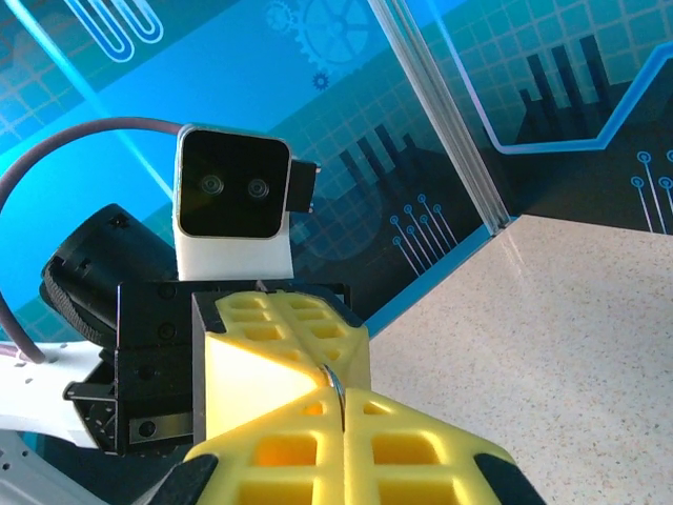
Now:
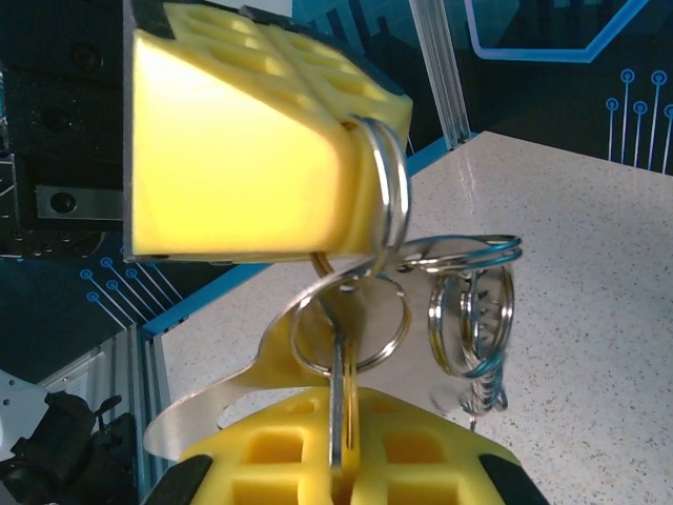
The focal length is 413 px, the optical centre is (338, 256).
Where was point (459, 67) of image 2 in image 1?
[485, 163]
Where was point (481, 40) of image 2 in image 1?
[500, 140]
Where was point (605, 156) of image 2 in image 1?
[645, 228]
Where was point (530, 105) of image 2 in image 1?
[559, 189]
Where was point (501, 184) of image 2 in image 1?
[545, 268]
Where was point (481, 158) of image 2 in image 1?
[522, 242]
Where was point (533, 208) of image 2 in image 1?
[580, 290]
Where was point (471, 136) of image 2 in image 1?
[511, 220]
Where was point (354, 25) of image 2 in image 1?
[383, 146]
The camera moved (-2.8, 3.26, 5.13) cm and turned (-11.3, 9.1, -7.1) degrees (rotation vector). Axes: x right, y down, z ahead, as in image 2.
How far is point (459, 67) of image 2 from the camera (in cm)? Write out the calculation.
In image 1: (485, 163)
Lens distortion: small
Corrected for the turn = (485, 163) rotated by (11.3, -9.1, 7.1) degrees = (436, 95)
Disparity in y = 95 - 67 = 28 px
Pixels from centre = 95 - 256 = -161 px
Depth = (focal length * move down - pixels from centre * move ahead) / disparity = (413 * 3.26 - (-161) * 5.13) / 28 = (1346.38 - (-825.93)) / 28 = 2172.31 / 28 = 77.6 cm
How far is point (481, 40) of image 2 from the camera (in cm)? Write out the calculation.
In image 1: (500, 140)
Lens distortion: small
Corrected for the turn = (500, 140) rotated by (11.3, -9.1, 7.1) degrees = (455, 73)
Disparity in y = 73 - 40 = 33 px
Pixels from centre = 73 - 256 = -183 px
Depth = (focal length * move down - pixels from centre * move ahead) / disparity = (413 * 3.26 - (-183) * 5.13) / 33 = (1346.38 - (-938.79)) / 33 = 2285.17 / 33 = 69.2 cm
